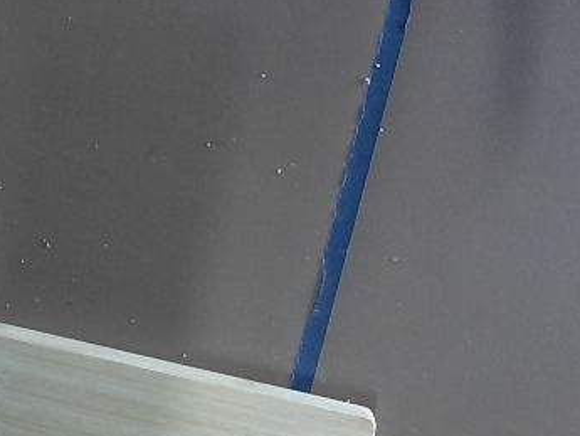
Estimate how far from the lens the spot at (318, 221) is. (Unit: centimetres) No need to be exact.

Approximately 35 cm.

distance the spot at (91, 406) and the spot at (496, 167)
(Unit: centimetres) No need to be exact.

Approximately 21 cm.

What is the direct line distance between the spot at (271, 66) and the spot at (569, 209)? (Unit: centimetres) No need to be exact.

Approximately 15 cm.

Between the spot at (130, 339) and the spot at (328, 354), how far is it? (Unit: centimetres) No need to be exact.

Approximately 9 cm.

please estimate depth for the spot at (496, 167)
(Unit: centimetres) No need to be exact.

Approximately 35 cm.

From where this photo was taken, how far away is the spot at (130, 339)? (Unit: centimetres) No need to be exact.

Approximately 36 cm.

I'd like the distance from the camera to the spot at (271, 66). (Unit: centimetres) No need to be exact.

Approximately 35 cm.

